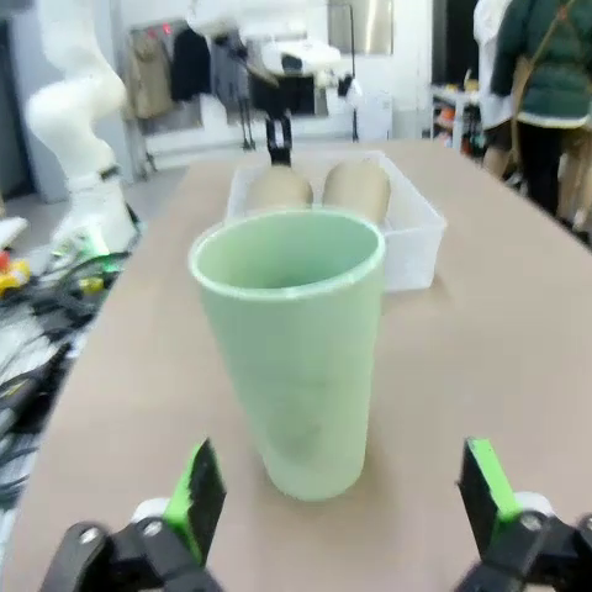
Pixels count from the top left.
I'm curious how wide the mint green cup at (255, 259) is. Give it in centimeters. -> about 7.0 cm
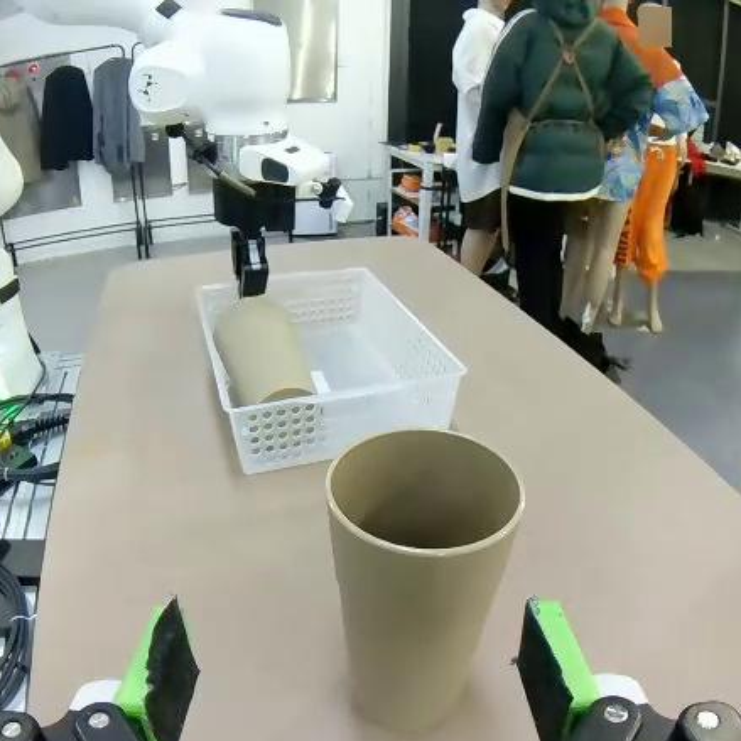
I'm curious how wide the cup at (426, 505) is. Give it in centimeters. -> about 7.3 cm
